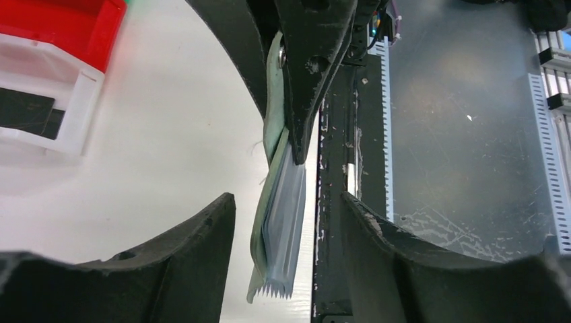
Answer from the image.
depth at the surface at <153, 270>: 60 mm
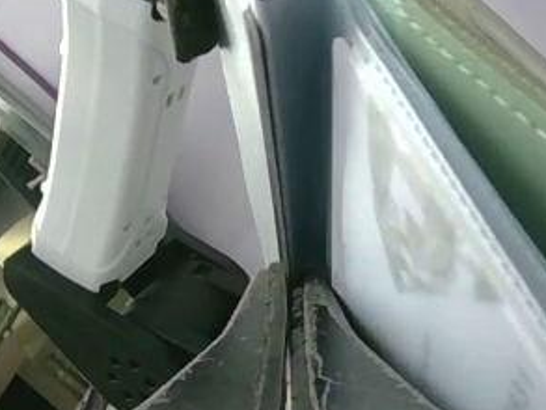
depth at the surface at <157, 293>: 453 mm
